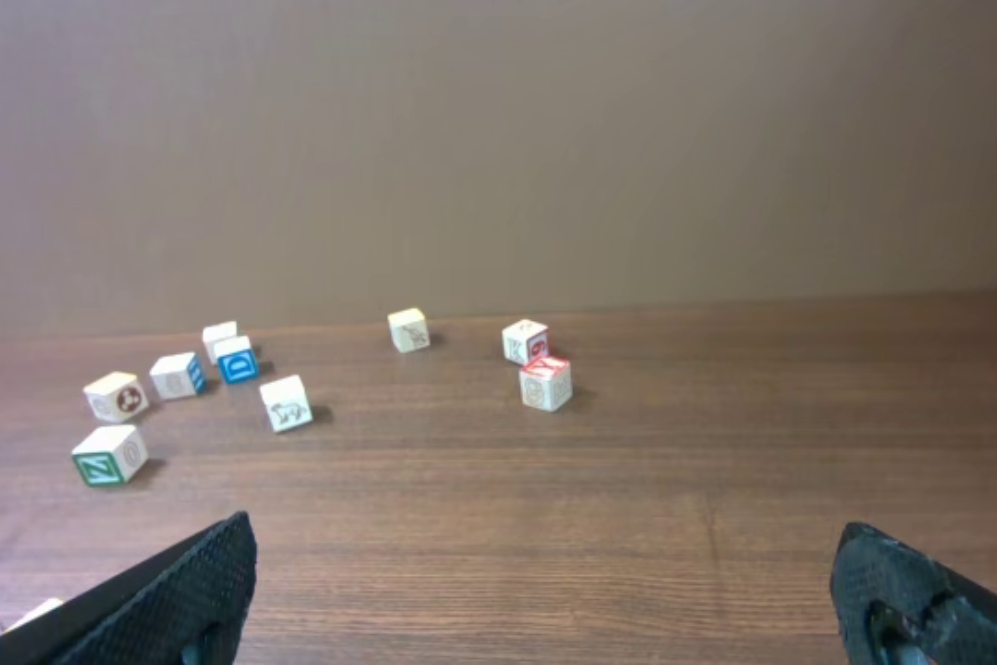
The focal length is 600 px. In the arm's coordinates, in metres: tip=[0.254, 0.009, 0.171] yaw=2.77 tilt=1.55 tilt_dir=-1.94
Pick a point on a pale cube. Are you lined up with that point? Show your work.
Pale cube: at (109, 455)
Going straight down, the gripper lands: below the picture
Gap right in the picture ≈ -0.317 m
Gap up in the picture ≈ 0.264 m
Picture right, in the arm's axes = (cos(yaw), sin(yaw)) = (cos(2.77), sin(2.77)) = (-0.932, 0.363)
Picture up, in the arm's axes = (-sin(yaw), cos(yaw)) = (-0.363, -0.932)
Move = gap right · picture right + gap up · picture up = -0.317 · (-0.932, 0.363) + 0.264 · (-0.363, -0.932) = (0.200, -0.361) m
New position = tip + move = (0.254, 0.009) + (0.200, -0.361) = (0.454, -0.352) m
Distance to move = √(0.200² + (-0.361)²) = 0.413 m
Lined up (within 0.02 m)? 0.413 ≥ 0.02, so no
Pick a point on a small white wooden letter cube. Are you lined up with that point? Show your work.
Small white wooden letter cube: at (547, 372)
Going straight down, the gripper lands: below the picture
Gap right in the picture ≈ -0.011 m
Gap up in the picture ≈ 0.332 m
Picture right, in the arm's axes = (cos(yaw), sin(yaw)) = (cos(2.77), sin(2.77)) = (-0.932, 0.363)
Picture up, in the arm's axes = (-sin(yaw), cos(yaw)) = (-0.363, -0.932)
Move = gap right · picture right + gap up · picture up = -0.011 · (-0.932, 0.363) + 0.332 · (-0.363, -0.932) = (-0.110, -0.313) m
New position = tip + move = (0.254, 0.009) + (-0.110, -0.313) = (0.144, -0.304) m
Distance to move = √((-0.110)² + (-0.313)²) = 0.332 m
Lined up (within 0.02 m)? 0.332 ≥ 0.02, so no
